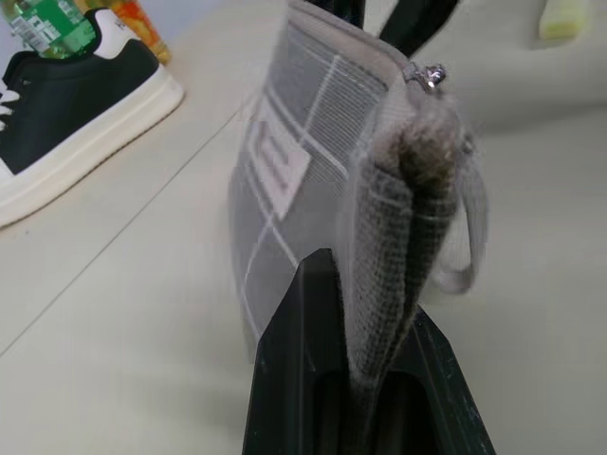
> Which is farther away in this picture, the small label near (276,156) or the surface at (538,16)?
surface at (538,16)
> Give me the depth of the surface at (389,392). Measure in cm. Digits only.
6.0
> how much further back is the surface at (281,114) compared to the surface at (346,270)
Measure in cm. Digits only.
7.3
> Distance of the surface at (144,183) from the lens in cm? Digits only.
31.3
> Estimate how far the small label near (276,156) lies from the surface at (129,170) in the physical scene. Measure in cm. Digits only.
25.4
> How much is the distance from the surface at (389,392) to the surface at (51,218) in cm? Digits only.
36.7
